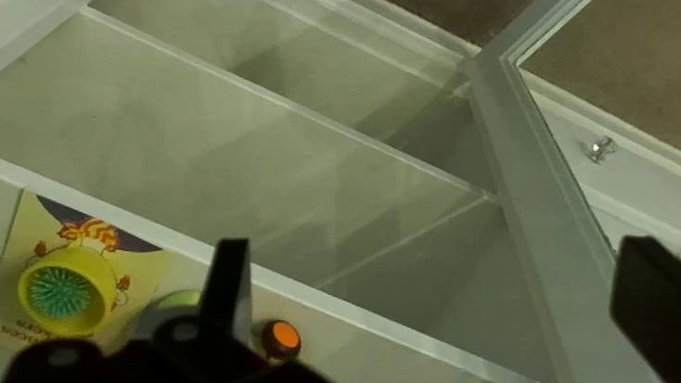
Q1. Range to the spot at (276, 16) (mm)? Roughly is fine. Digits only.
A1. 935

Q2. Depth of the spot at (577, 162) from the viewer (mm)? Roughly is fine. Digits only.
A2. 830

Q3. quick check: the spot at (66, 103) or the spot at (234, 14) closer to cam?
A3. spot at (66, 103)

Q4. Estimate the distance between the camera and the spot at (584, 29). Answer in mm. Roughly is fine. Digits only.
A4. 1040

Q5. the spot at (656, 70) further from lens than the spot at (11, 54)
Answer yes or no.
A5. yes

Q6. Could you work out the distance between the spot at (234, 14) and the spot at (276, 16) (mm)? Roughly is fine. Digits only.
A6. 60

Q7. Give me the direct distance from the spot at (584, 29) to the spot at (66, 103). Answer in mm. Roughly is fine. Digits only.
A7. 753

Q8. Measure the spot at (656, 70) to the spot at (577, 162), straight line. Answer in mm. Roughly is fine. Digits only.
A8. 354

